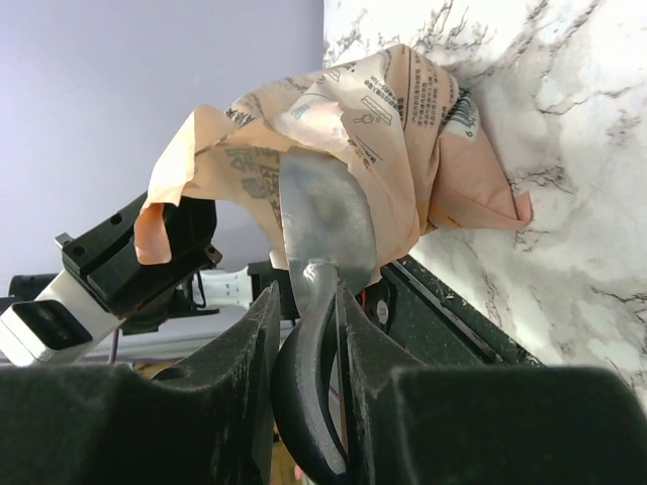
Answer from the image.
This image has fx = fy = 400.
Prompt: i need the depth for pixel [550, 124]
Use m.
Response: Somewhere near 0.227 meters.

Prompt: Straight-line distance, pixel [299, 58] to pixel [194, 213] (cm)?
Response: Straight line: 49.2 centimeters.

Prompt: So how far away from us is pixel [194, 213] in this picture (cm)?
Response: Around 30.4 centimeters.

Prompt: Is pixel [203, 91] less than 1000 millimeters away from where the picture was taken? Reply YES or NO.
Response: YES

